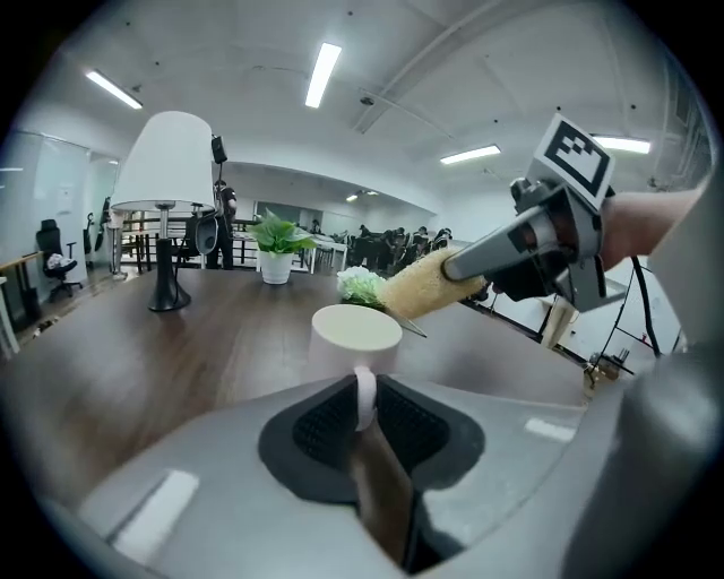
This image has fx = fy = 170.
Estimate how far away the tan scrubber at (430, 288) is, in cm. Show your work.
Actual size ~ 5.2 cm
Edge pixels: (418, 261), (439, 307)
Size in the image = sqrt((439 - 418)**2 + (307 - 261)**2) = 51 px
Depth = focal length * actual size / size in the image = 170 * 5.2 / 51 = 17.3 cm
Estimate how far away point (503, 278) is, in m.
0.151
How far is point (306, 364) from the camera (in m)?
0.207
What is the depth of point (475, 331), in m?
0.410
